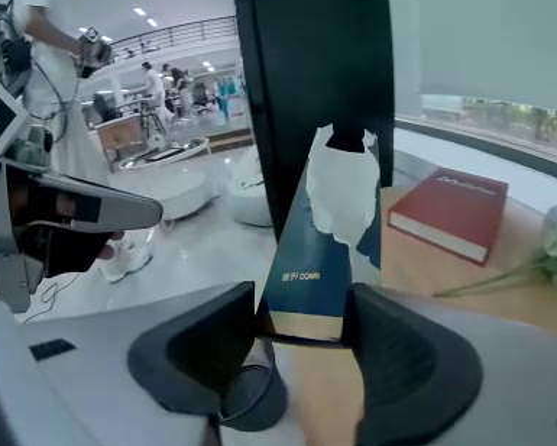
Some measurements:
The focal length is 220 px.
Query: Of the surface at x=418, y=196 and the red book located at x=456, y=212, which lies nearer to the camera?
Result: The red book located at x=456, y=212
Query: Which one is closer up, the dark blue carton located at x=311, y=251 or the surface at x=479, y=80?
Result: The dark blue carton located at x=311, y=251
Query: Judging from the image, how far is the dark blue carton located at x=311, y=251 from the red book located at x=456, y=212?
Result: 33.6 cm
Query: How much distance separates the camera from the surface at x=178, y=51?
Result: 408.3 cm
